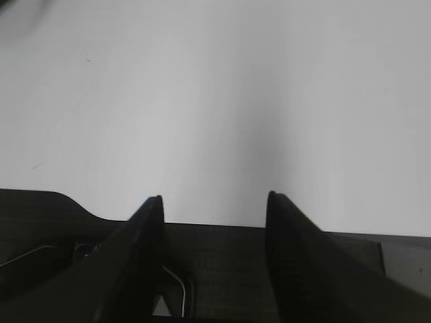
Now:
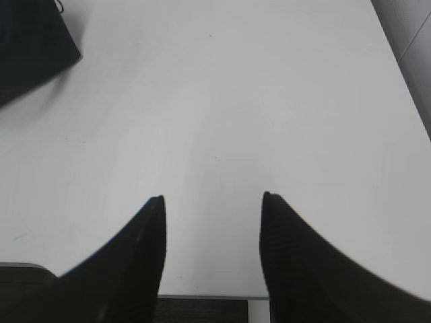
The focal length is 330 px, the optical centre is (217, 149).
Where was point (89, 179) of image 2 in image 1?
[99, 106]
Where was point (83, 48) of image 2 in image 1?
out of view
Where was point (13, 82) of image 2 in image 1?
out of view
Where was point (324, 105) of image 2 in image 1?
[370, 17]
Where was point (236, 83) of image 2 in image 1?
out of view
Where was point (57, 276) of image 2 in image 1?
[80, 206]
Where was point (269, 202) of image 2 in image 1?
on the gripper
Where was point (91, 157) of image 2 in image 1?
[100, 81]
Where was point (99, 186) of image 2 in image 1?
[111, 114]
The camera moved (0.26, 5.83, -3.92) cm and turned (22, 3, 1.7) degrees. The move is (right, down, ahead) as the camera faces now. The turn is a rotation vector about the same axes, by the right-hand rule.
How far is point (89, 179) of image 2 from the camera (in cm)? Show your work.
Same point in image 1: (99, 106)
Lens distortion: small
Corrected for the turn = (99, 106) rotated by (-22, -3, -1.7) degrees = (76, 239)
Shift in y = 239 - 179 = 60 px
Pixels from centre = 239 - 149 = 90 px
Depth = (focal length * move down - pixels from centre * move ahead) / shift = (330 * 5.83 - 90 * (-3.92)) / 60 = (1923.9 - (-352.8)) / 60 = 2276.7 / 60 = 37.9 cm
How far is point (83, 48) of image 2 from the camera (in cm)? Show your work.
Same point in image 1: out of view, so can't triangulate
Estimated depth: about 48.8 cm
